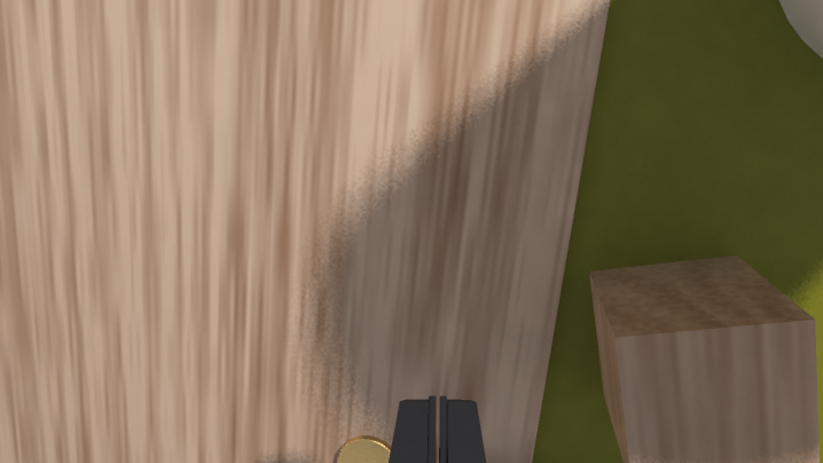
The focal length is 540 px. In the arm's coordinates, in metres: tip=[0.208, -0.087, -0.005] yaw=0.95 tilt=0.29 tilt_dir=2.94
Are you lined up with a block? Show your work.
Block: pixel (706, 367)
Going straight down, the gripper lands at: (460, 310)
Offset right in the image ≈ 0.051 m
Offset up in the image ≈ 0.007 m (measured in the arm's xy plane; from this camera angle, the point appears below the landing spot)
Image right, in the arm's axes = (cos(yaw), sin(yaw)) = (cos(0.95), sin(0.95)) = (0.582, 0.813)
Image up, in the arm's axes = (-sin(yaw), cos(yaw)) = (-0.813, 0.582)
Move = offset right × image right + offset up × image up = 0.051 × (0.582, 0.813) + 0.007 × (-0.813, 0.582) = (0.024, 0.046) m
New position = tip + move = (0.208, -0.087) + (0.024, 0.046) = (0.232, -0.041) m
Distance to move = √(0.024² + 0.046²) = 0.052 m
Lined up (within 0.02 m)? 0.052 ≥ 0.02, so no
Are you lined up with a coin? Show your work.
Coin: pixel (363, 453)
Going straight down, the gripper lands at: (460, 310)
Offset right in the image ≈ -0.028 m
Offset up in the image ≈ -0.046 m
Image right, in the arm's axes = (cos(yaw), sin(yaw)) = (cos(0.95), sin(0.95)) = (0.582, 0.813)
Image up, in the arm's axes = (-sin(yaw), cos(yaw)) = (-0.813, 0.582)
Move = offset right × image right + offset up × image up = -0.028 × (0.582, 0.813) + (-0.046) × (-0.813, 0.582) = (0.021, -0.050) m
New position = tip + move = (0.208, -0.087) + (0.021, -0.050) = (0.229, -0.137) m
Distance to move = √(0.021² + (-0.050)²) = 0.054 m
Lined up (within 0.02 m)? 0.054 ≥ 0.02, so no
